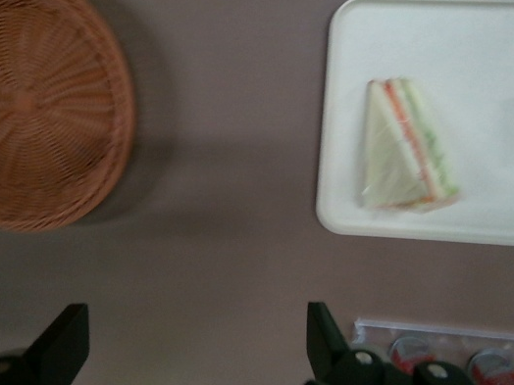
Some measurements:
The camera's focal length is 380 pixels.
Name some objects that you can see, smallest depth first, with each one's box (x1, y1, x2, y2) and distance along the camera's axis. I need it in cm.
wrapped sandwich: [363, 78, 459, 211], 43.8 cm
red and silver can: [388, 336, 436, 374], 47.1 cm

